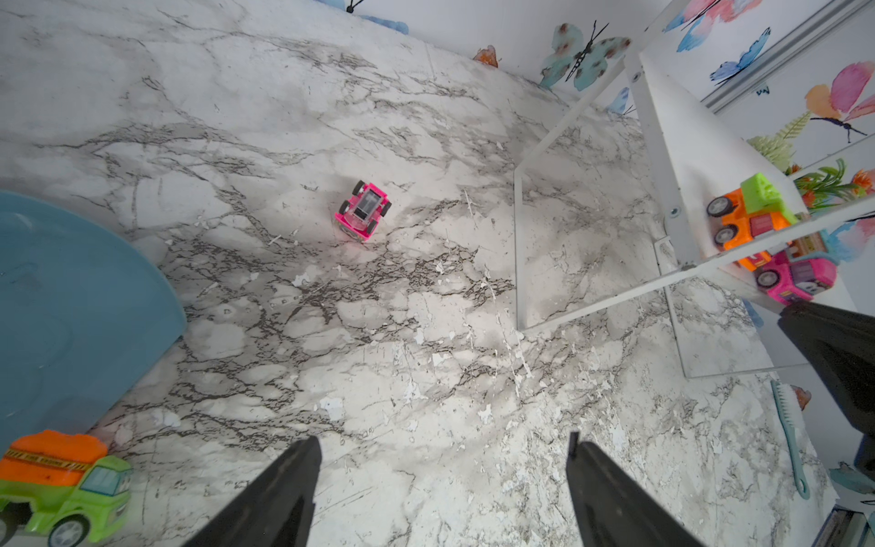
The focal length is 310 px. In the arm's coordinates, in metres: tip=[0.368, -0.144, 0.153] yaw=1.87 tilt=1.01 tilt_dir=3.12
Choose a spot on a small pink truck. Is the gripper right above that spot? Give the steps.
Small pink truck: at (363, 211)
Where the gripper would land: (349, 447)
Gap right in the image: about -0.016 m (measured in the arm's xy plane; from this camera angle, the point appears right of the landing spot)
Gap up in the image: about 0.154 m
Image right, in the arm's axes = (cos(yaw), sin(yaw)) = (cos(1.87), sin(1.87)) = (-0.295, 0.956)
Image up, in the arm's axes = (-sin(yaw), cos(yaw)) = (-0.956, -0.295)
Move = gap right * image right + gap up * image up = -0.016 * (-0.295, 0.956) + 0.154 * (-0.956, -0.295) = (-0.143, -0.061) m
New position = tip + move = (0.368, -0.144) + (-0.143, -0.061) = (0.225, -0.205) m
Length of the move = sqrt((-0.143)^2 + (-0.061)^2) = 0.155 m
Lined up (within 0.02 m)? 0.155 >= 0.02, so no
